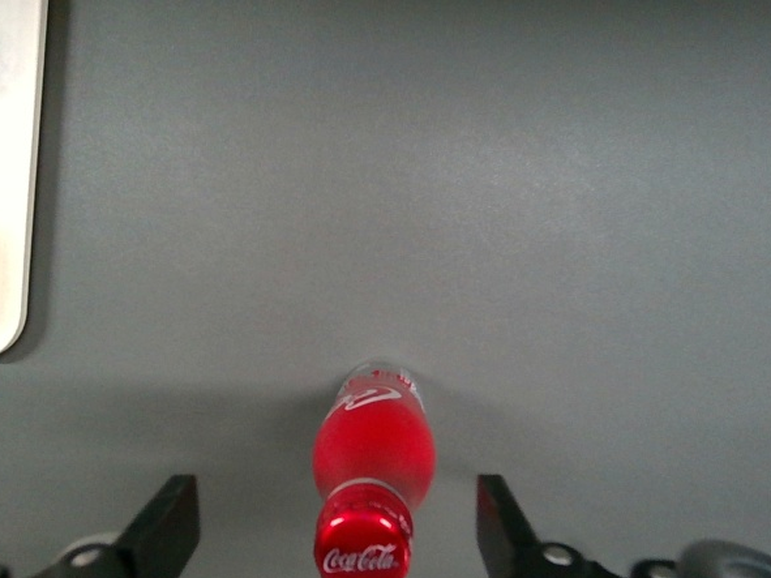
**Question:** What's the straight-line gap from fingertip to the coke bottle at x=372, y=476?
**Answer:** roughly 0.6 in

